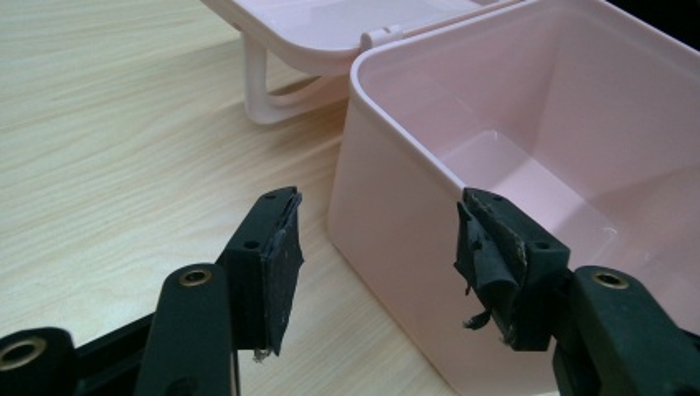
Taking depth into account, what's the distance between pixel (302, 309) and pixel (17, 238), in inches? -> Roughly 6.9in
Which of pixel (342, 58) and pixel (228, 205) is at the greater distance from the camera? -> Pixel (228, 205)
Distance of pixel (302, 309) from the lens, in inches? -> Roughly 8.4in
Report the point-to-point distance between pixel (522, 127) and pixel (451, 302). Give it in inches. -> Roughly 8.6in
